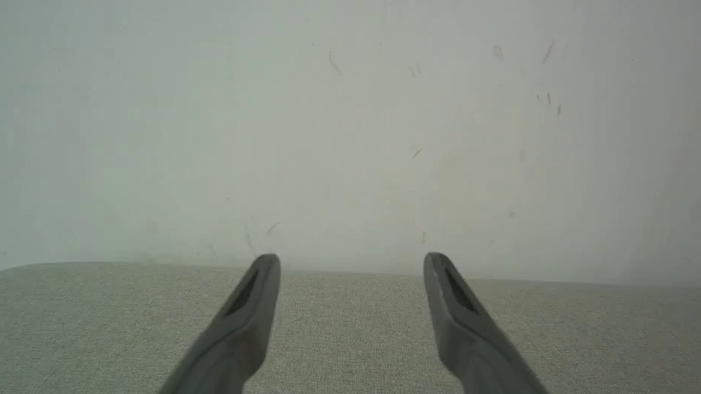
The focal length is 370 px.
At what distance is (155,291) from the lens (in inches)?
14.92

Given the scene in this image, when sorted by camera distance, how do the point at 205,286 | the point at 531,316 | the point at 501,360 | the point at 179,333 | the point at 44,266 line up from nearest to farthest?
1. the point at 501,360
2. the point at 179,333
3. the point at 531,316
4. the point at 205,286
5. the point at 44,266

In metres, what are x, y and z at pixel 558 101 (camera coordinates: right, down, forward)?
(0.273, -0.125, 0.478)

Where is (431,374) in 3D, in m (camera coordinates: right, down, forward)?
(0.061, 0.136, 0.273)

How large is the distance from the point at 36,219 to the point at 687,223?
0.995 metres

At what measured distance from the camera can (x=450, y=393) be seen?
10.05 inches

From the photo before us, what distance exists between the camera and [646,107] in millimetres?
477

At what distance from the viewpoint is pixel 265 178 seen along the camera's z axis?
529 mm

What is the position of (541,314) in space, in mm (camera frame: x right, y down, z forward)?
(194, 120, 363)

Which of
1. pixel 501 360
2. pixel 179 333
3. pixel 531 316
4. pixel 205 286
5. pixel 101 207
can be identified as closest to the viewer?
pixel 501 360

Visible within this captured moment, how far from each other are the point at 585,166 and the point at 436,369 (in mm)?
395

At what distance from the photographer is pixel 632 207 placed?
53.2 centimetres

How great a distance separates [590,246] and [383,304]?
1.298ft

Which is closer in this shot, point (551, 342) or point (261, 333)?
point (261, 333)

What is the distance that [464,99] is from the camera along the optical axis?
0.480 metres

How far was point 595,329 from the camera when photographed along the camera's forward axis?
1.120 ft

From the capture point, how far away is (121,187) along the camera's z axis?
0.538 m

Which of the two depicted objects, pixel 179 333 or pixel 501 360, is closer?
pixel 501 360

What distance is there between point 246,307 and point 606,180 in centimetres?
58.9

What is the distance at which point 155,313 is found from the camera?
34.0 cm

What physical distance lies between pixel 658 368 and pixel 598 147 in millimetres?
312

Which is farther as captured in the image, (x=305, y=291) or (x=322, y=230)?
(x=322, y=230)

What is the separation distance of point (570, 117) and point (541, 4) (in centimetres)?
14.9
